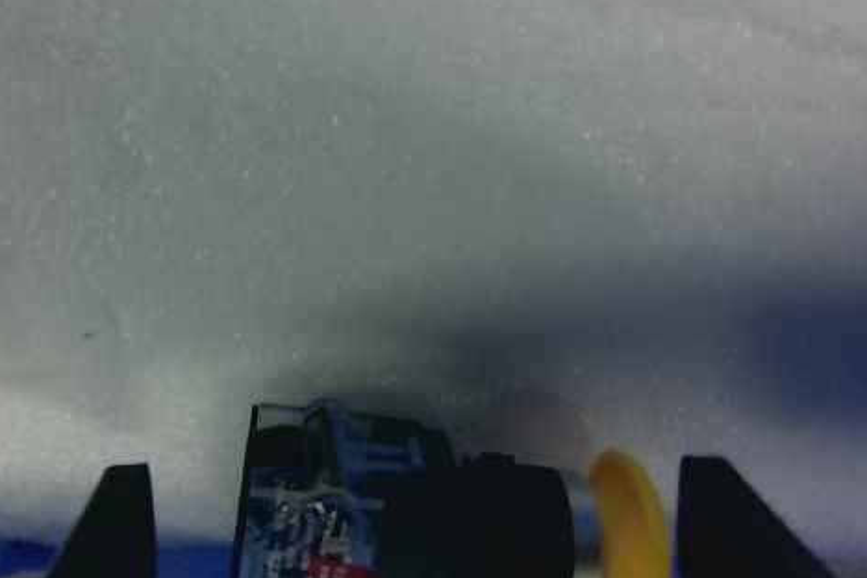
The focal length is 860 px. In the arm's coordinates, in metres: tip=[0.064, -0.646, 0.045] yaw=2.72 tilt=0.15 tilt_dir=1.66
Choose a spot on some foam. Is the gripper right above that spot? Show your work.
Foam: at (462, 78)
Spot straight below the gripper: (408, 481)
Gap right in the picture ≈ 0.012 m
Gap up in the picture ≈ 0.072 m
Picture right, in the arm's axes = (cos(yaw), sin(yaw)) = (cos(2.72), sin(2.72)) = (-0.912, 0.409)
Picture up, in the arm's axes = (-sin(yaw), cos(yaw)) = (-0.409, -0.912)
Move = gap right × picture right + gap up × picture up = 0.012 × (-0.912, 0.409) + 0.072 × (-0.409, -0.912) = (-0.040, -0.061) m
Target = tip + move = (0.064, -0.646) + (-0.040, -0.061) = (0.024, -0.707) m
Length of the move = √((-0.040)² + (-0.061)²) = 0.073 m
Lined up (within 0.02 m)? 0.073 ≥ 0.02, so no
